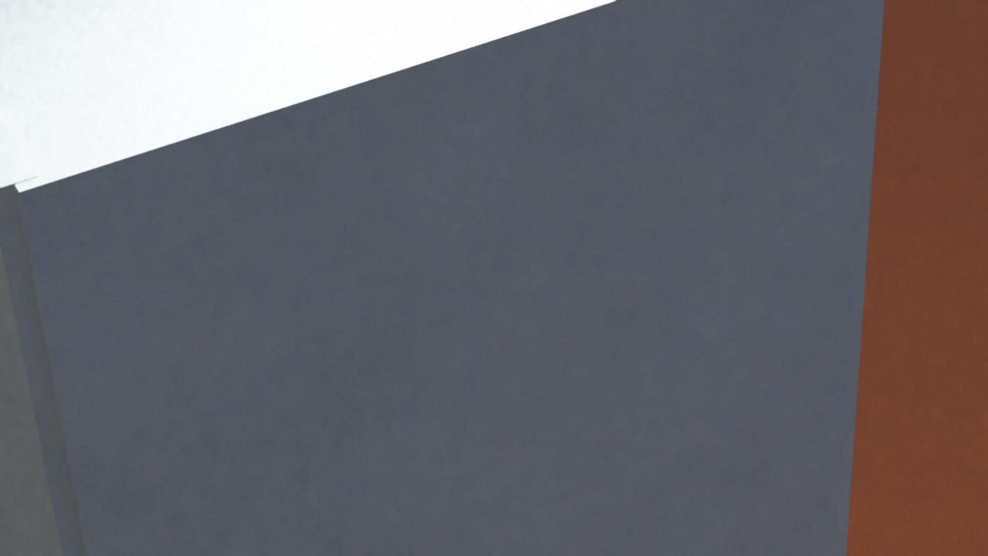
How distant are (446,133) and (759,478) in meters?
0.21

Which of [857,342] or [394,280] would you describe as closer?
[394,280]

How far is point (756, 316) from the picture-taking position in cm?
86.1

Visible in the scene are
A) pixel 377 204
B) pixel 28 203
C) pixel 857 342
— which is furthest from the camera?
pixel 857 342

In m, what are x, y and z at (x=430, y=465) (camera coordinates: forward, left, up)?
(0.832, 0.019, -0.057)

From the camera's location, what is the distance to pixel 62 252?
719 mm

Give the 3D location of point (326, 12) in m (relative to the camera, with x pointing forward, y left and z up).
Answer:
(0.756, 0.046, 0.073)

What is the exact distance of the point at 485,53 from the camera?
0.74 meters

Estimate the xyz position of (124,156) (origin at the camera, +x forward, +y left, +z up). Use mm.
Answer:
(711, 95, 31)

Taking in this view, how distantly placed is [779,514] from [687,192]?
0.16 metres

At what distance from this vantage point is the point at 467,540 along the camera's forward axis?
0.86m

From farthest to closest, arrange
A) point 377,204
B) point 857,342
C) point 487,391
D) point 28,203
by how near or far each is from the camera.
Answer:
point 857,342
point 487,391
point 377,204
point 28,203

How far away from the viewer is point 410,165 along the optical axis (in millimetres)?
757

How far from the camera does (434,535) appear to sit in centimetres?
85.2

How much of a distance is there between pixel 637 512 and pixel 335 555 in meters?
0.11

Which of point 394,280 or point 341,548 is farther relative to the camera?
point 341,548

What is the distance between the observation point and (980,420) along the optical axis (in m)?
2.71

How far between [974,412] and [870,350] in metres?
0.13

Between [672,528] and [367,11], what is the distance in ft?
0.77

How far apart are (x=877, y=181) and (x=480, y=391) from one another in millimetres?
2213

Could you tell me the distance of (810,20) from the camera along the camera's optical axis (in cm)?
79.5

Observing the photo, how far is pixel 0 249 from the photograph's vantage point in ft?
2.35
